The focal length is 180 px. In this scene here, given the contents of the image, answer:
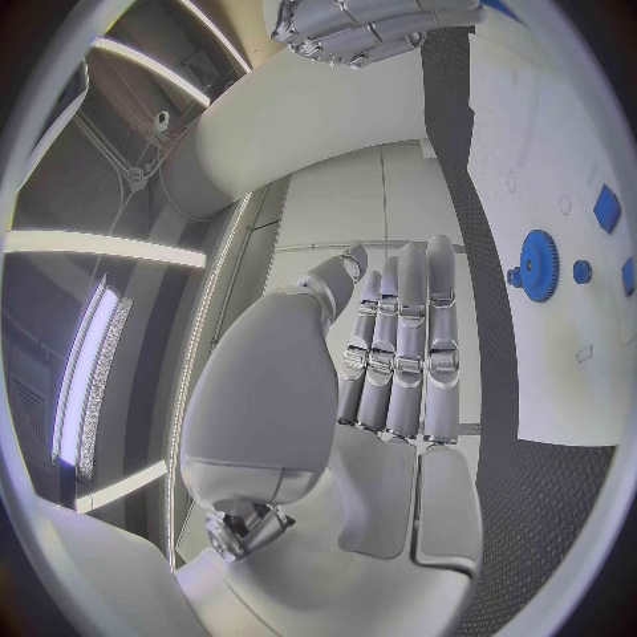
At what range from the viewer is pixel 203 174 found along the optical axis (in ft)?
3.990

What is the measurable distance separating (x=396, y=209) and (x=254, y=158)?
1.183 meters

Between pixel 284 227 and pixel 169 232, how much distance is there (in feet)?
3.775

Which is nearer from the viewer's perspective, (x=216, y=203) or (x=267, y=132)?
(x=267, y=132)

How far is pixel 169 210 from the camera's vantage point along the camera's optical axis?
1.248m

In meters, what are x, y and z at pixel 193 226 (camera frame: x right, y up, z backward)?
(-1.349, 0.796, -1.519)

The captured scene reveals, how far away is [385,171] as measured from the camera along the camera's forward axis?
124.1cm

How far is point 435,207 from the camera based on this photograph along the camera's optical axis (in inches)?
39.86

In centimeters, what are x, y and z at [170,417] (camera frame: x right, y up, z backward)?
(-118.4, -60.6, -104.7)

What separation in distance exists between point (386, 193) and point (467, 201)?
1054 mm

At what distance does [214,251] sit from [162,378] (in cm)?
104.3

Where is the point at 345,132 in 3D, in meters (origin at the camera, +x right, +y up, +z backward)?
(0.182, 1.146, -1.081)

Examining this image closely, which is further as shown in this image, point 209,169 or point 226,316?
point 226,316

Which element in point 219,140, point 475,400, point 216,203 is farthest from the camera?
point 216,203

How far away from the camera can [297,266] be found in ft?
4.155

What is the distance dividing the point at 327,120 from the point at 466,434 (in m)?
1.768

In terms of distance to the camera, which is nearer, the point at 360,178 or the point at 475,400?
the point at 475,400

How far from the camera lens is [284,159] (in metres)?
1.273

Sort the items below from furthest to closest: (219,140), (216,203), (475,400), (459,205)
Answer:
(216,203) > (219,140) > (475,400) > (459,205)

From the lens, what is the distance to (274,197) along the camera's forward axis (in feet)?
6.687

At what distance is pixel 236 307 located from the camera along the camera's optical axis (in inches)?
64.59

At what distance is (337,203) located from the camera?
1308 mm

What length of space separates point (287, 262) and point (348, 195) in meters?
0.644
